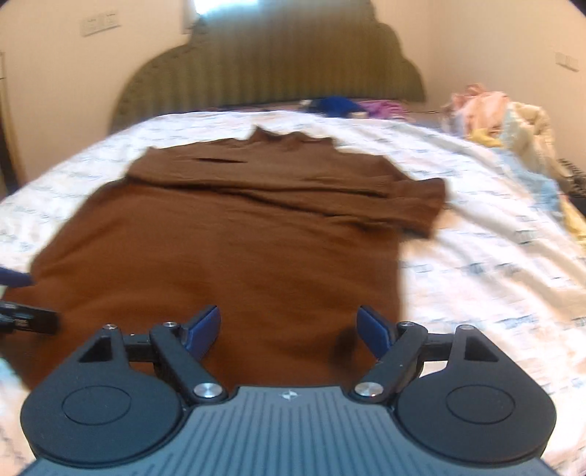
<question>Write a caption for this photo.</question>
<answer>A brown piece of fabric is spread across a bed in front of a black robot gripper.</answer>
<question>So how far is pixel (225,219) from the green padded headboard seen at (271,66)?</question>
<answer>It's about 117.4 cm.</answer>
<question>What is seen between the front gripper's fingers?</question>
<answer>brown fabric</answer>
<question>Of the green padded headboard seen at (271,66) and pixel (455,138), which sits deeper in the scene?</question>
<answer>The green padded headboard seen at (271,66) sits farther back.</answer>
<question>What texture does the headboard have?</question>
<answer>ribbed, with raised lines</answer>
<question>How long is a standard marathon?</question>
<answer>A standard marathon is 42.195 kilometres long, or about 26.2 miles.</answer>
